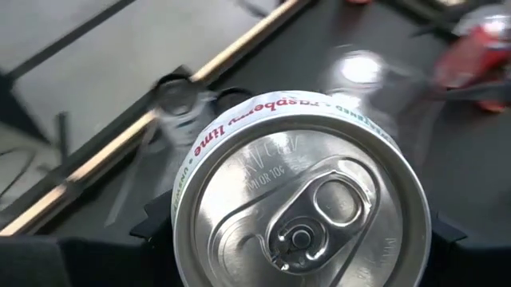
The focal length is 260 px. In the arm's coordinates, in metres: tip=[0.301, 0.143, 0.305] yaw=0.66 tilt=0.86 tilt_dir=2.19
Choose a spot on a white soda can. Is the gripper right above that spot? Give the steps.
White soda can: pixel (295, 191)
Going straight down, the gripper lands at: (282, 191)
Offset right in the picture ~ -0.003 m
Offset up in the picture ~ -0.018 m
Picture right, in the arm's axes = (cos(yaw), sin(yaw)) = (cos(0.66), sin(0.66)) = (0.790, 0.613)
Picture up, in the arm's axes = (-sin(yaw), cos(yaw)) = (-0.613, 0.790)
Move = offset right * picture right + offset up * picture up = -0.003 * (0.790, 0.613) + (-0.018) * (-0.613, 0.790) = (0.009, -0.016) m
Target = tip + move = (0.301, 0.143) + (0.009, -0.016) = (0.310, 0.127) m
Length of the move = sqrt(0.009**2 + (-0.016)**2) = 0.018 m
Lined up (within 0.02 m)? 0.018 < 0.02, so yes
